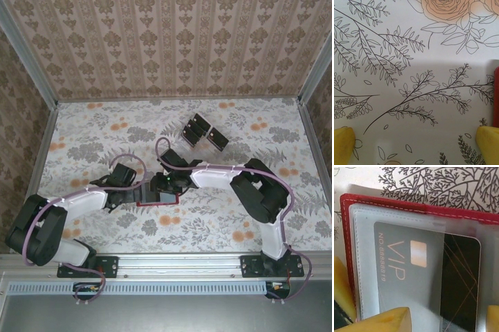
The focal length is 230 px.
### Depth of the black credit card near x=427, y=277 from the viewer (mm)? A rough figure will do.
105 millimeters

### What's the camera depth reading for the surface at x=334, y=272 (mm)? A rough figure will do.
132 millimeters

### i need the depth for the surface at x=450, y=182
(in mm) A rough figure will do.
92 millimeters

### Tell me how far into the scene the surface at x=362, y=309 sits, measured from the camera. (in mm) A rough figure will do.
143 millimeters

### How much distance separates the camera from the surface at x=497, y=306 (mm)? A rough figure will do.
85 millimeters

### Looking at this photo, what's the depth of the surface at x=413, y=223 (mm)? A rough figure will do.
103 millimeters

